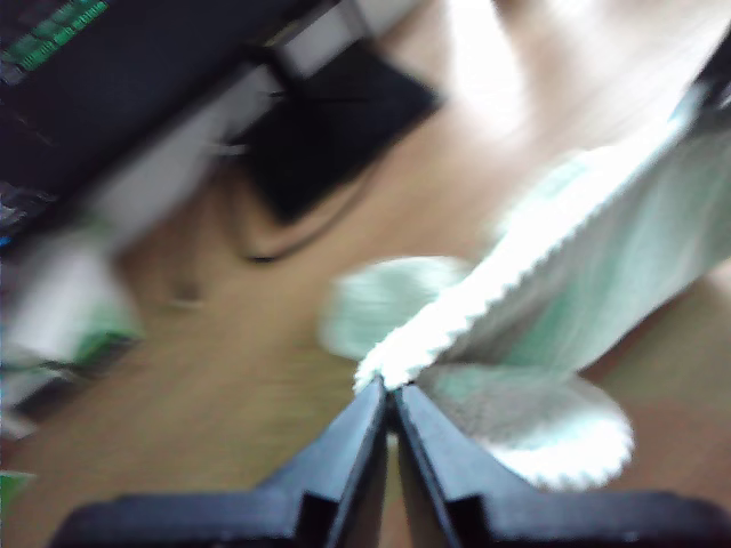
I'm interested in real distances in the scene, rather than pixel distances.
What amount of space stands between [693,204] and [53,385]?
0.495 meters

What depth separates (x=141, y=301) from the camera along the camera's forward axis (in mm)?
470

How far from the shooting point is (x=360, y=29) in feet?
1.802

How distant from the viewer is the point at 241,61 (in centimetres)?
40.4

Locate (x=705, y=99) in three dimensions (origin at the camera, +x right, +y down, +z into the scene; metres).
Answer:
(0.116, -0.063, 0.181)

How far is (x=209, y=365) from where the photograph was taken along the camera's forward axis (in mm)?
385

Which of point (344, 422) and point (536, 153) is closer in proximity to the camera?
point (344, 422)

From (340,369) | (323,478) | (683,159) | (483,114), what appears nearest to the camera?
(323,478)

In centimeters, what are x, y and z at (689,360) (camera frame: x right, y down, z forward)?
(14.6, 3.7, 24.0)

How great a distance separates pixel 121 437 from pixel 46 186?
7.54 inches

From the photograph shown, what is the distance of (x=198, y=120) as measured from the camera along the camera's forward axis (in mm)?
526

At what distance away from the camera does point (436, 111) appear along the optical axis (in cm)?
43.9

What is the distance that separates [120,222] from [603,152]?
0.461m

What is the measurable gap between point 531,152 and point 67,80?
320mm

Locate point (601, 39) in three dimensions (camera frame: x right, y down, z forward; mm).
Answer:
(176, -186, 401)

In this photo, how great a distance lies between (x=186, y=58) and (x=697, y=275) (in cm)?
35.2

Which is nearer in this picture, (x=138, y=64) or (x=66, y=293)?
(x=138, y=64)

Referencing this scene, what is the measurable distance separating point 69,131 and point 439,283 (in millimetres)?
280

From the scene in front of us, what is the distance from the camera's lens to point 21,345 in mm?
429

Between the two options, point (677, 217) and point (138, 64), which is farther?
point (138, 64)

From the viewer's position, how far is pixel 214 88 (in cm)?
41.1

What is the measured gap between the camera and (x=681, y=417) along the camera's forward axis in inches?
8.99

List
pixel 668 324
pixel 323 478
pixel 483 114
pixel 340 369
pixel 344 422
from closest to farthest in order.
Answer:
pixel 323 478, pixel 344 422, pixel 668 324, pixel 340 369, pixel 483 114
